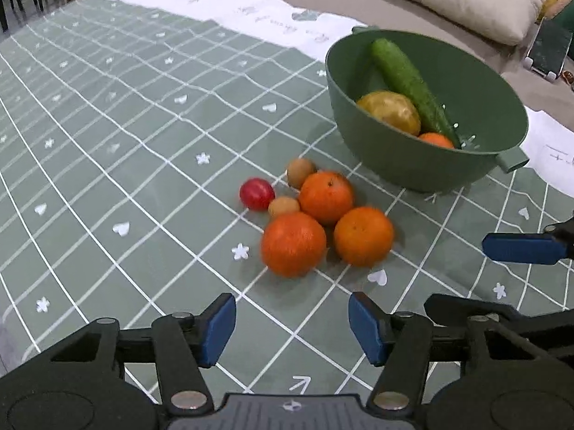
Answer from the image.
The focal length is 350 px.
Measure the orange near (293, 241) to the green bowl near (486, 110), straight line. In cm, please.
About 25.8 centimeters, straight-line.
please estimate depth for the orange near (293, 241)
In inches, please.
Estimated at 8.9 inches.
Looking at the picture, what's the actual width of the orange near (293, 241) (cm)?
Roughly 4.5 centimeters.
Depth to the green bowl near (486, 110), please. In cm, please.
I'd estimate 31.2 centimeters.
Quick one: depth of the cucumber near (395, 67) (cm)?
Around 30.4 centimeters.
